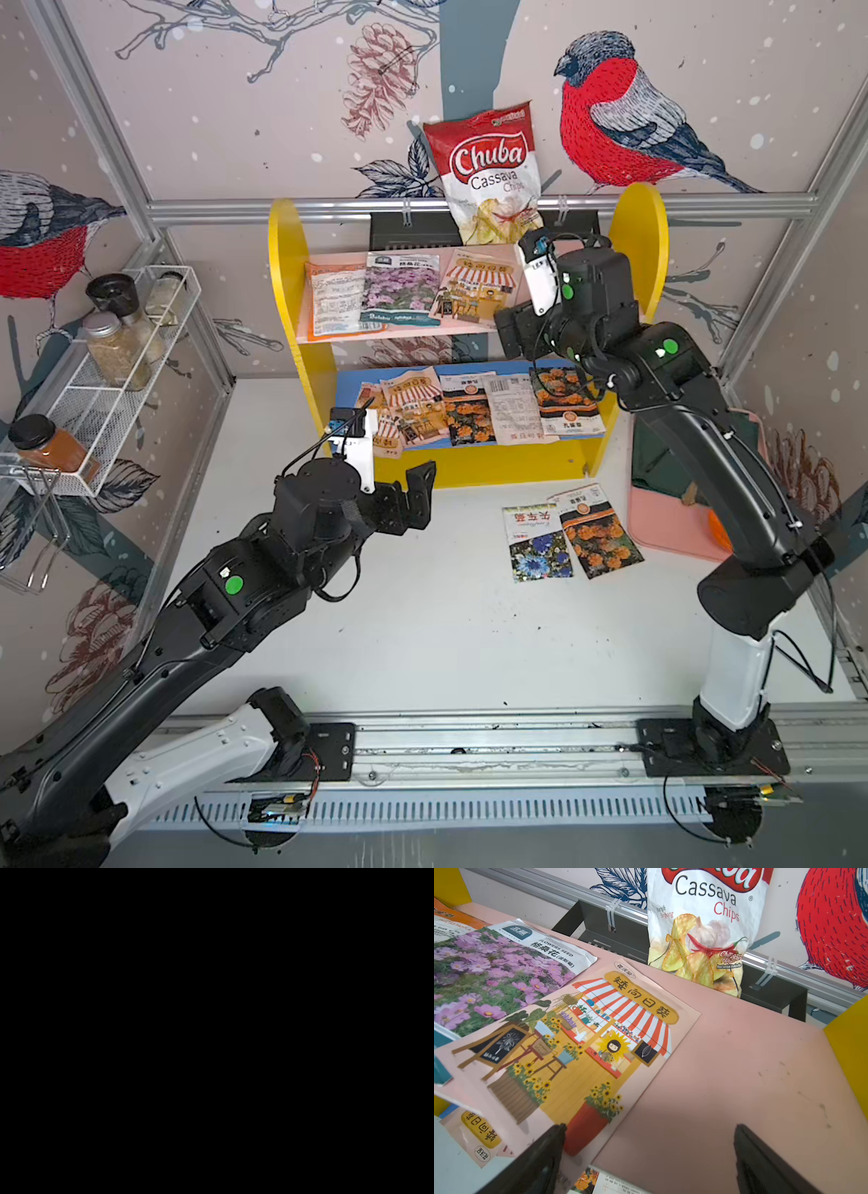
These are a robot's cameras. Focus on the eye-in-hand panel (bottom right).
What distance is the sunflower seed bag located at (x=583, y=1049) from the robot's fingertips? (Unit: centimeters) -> around 7.3cm
